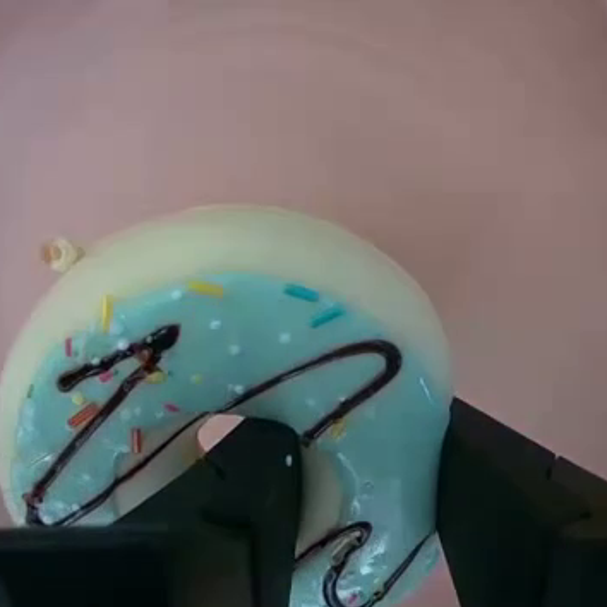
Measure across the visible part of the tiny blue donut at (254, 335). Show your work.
Real size ~ 6.7 cm
Edge pixels: (27, 324), (438, 462)
Apparent size = sqrt((438 - 27)**2 + (462 - 324)**2) = 434 px
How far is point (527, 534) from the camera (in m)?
0.065
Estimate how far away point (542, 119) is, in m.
0.113
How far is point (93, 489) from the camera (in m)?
0.086
